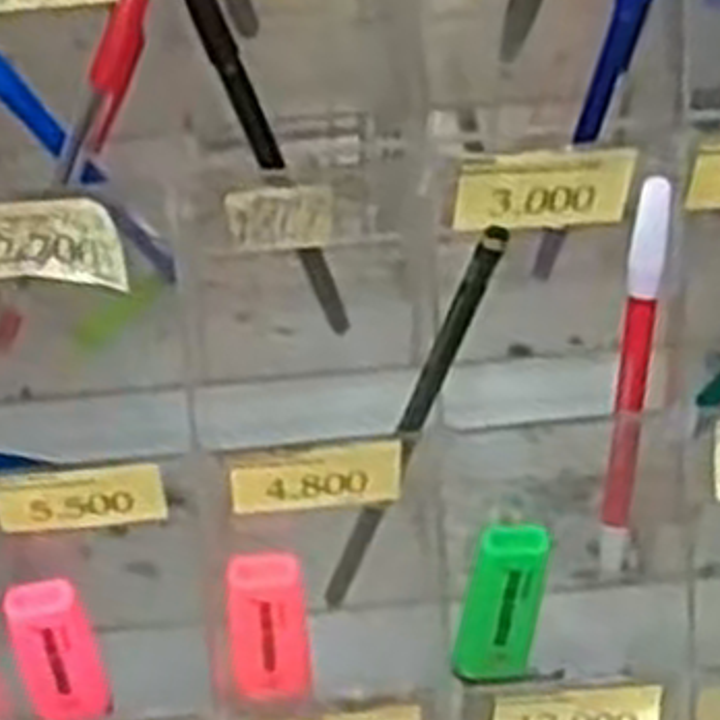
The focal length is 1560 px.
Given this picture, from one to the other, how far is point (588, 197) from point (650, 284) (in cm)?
3.4

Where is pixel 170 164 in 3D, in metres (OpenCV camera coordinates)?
(-0.061, -0.063, 0.509)

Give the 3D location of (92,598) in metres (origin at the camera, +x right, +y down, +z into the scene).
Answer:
(-0.095, 0.085, 0.549)

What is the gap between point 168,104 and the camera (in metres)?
0.500

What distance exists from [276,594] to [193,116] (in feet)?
0.509

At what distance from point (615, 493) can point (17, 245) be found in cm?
21.2

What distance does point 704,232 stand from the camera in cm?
55.9

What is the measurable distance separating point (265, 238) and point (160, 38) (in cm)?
7.6

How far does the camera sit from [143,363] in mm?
528

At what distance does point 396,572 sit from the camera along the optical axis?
1.749ft

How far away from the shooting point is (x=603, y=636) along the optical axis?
0.617 meters

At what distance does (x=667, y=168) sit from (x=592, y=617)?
0.754ft

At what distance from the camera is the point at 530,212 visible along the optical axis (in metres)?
0.468

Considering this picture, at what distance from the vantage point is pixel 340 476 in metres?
0.473

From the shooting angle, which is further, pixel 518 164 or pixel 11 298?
pixel 11 298

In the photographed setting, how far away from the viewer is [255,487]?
0.472 m

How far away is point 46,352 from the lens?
0.523 m

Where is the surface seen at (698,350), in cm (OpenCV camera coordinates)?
(12.1, -0.3, 56.9)

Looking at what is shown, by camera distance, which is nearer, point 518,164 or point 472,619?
point 518,164

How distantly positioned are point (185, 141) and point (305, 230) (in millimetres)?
66
